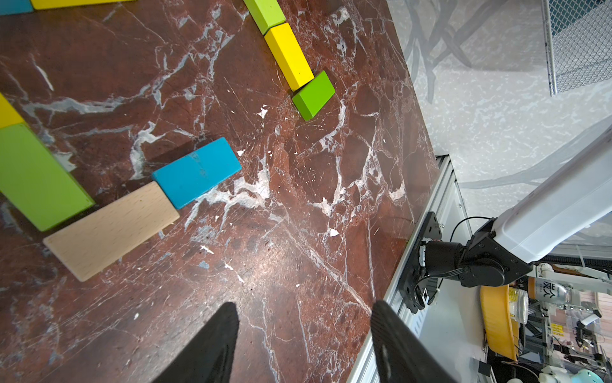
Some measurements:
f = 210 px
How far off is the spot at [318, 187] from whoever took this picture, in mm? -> 268 mm.
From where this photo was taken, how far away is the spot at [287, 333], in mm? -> 220 mm.
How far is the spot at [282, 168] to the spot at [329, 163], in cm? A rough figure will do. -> 8 cm.
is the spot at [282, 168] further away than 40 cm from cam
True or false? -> False.
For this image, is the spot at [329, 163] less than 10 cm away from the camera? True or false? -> False.
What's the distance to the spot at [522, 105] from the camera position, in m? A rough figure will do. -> 0.46 m.
